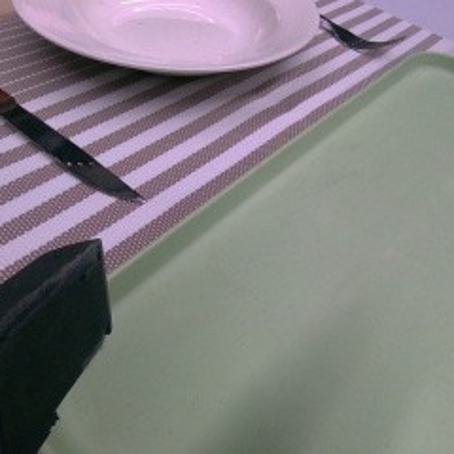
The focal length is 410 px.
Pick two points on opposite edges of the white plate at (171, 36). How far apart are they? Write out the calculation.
Actual span ≈ 16.5 cm
Edges: (46, 37), (311, 37)
Apparent span = 311 - 46 = 265 px
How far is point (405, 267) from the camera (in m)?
0.20
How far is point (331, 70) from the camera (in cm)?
32.6
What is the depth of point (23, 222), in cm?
19.3
